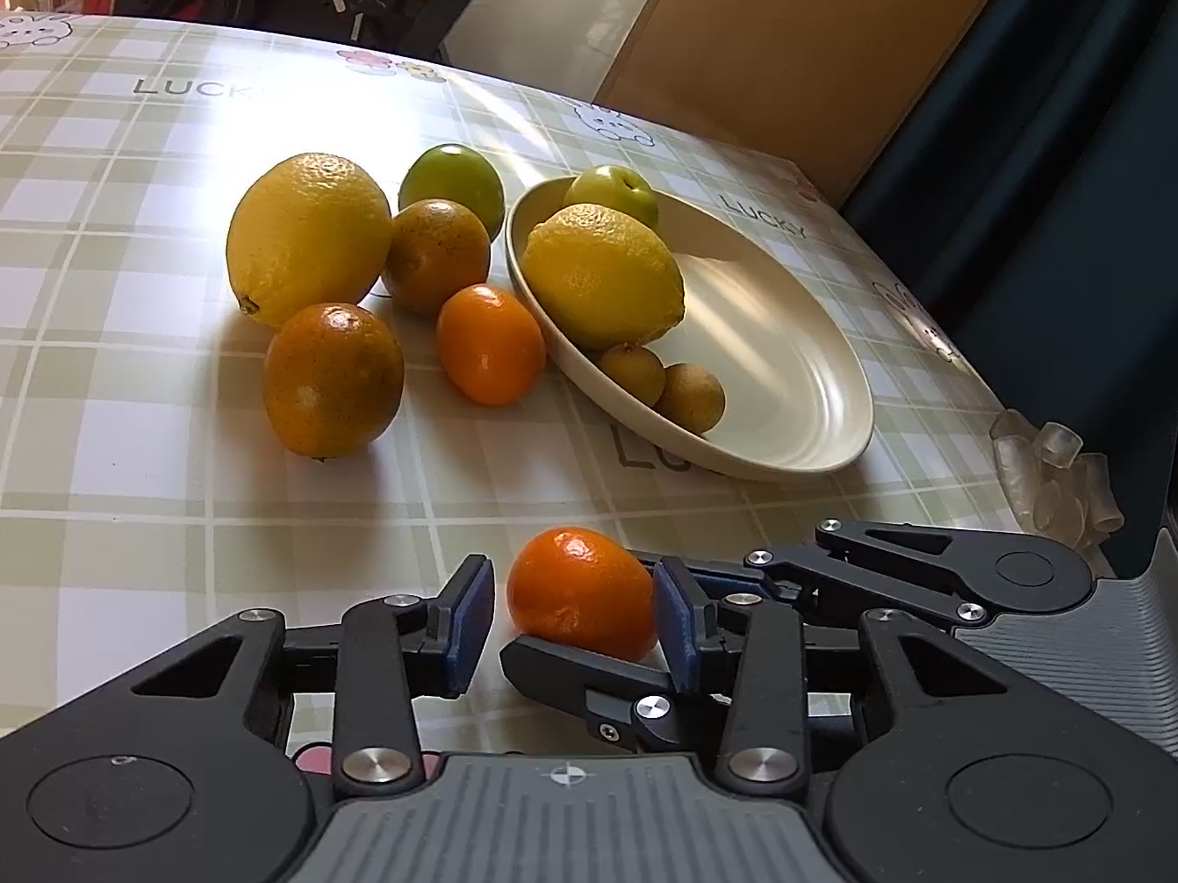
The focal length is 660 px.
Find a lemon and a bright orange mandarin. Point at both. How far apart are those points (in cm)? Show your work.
Lemon: pixel (605, 276), depth ≈ 22.9 cm
Bright orange mandarin: pixel (487, 336), depth ≈ 20.8 cm
Offset across the image ≈ 4.6 cm
Depth offset = 22.9 − 20.8 = 2.1 cm
Total distance = √(offset across the image² + depth offset²) = √(4.6² + 2.1²) = 5.1 cm
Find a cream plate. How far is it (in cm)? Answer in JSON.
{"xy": [800, 412], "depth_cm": 30.0}
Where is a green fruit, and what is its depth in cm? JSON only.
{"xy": [453, 174], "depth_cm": 24.6}
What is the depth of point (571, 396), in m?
0.25
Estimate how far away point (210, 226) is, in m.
0.22
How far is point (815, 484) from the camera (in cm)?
27.8
